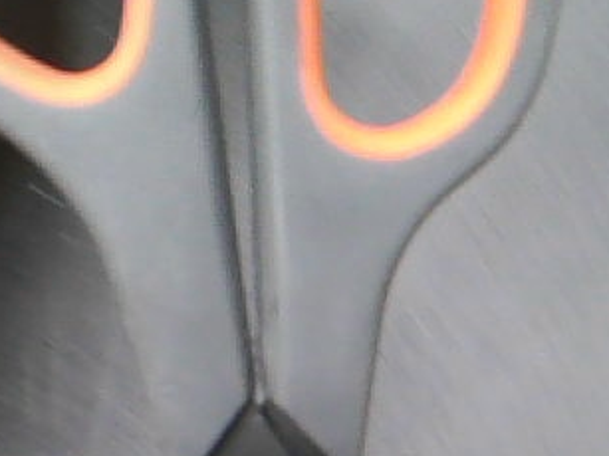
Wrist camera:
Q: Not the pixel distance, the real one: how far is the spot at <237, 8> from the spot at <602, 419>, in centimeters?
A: approximately 26 centimeters
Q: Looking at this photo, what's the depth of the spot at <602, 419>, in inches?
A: approximately 17 inches
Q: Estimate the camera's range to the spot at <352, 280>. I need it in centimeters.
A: approximately 11 centimeters
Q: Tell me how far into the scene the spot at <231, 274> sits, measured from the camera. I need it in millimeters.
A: approximately 106 millimeters
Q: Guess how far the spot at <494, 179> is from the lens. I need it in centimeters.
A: approximately 48 centimeters
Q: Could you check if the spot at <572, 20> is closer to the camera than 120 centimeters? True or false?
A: true
